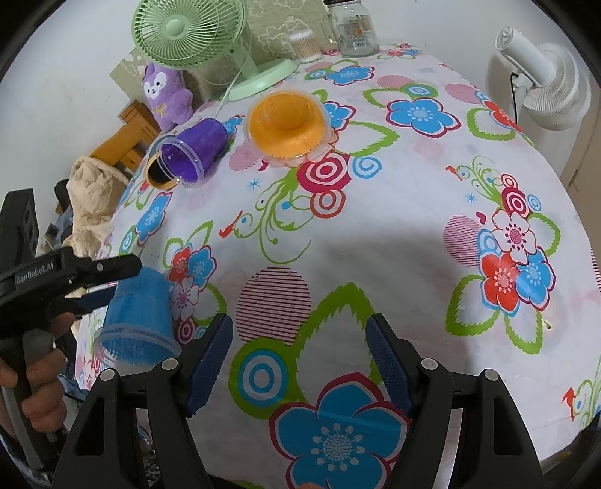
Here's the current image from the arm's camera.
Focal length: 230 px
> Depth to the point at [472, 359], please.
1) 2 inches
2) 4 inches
2
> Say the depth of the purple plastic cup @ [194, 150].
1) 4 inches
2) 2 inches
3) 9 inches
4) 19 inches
3
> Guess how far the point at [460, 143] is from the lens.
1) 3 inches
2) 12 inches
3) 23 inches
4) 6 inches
4
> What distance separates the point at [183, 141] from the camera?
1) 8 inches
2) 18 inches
1
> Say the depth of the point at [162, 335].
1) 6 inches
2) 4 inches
1
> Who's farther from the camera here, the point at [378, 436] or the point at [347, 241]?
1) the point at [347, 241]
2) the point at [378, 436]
1
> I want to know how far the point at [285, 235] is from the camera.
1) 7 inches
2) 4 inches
1
